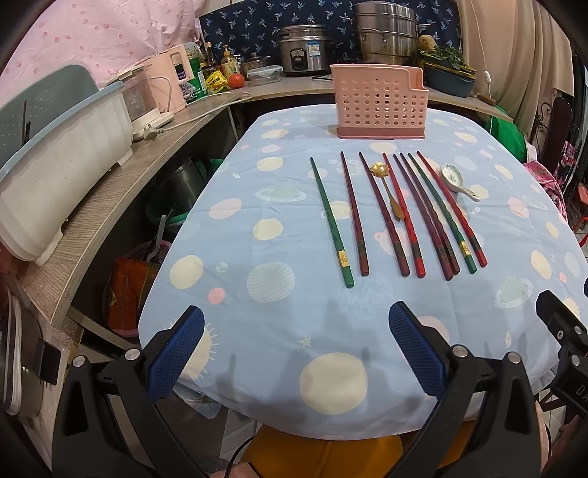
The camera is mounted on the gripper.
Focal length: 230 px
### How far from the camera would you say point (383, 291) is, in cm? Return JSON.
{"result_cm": 19.2}

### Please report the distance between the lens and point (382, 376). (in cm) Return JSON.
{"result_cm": 14.2}

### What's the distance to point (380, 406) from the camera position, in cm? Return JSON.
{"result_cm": 12.6}

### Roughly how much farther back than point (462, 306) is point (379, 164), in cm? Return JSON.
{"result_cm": 14.3}

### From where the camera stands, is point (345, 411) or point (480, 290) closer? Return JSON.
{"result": "point (345, 411)"}

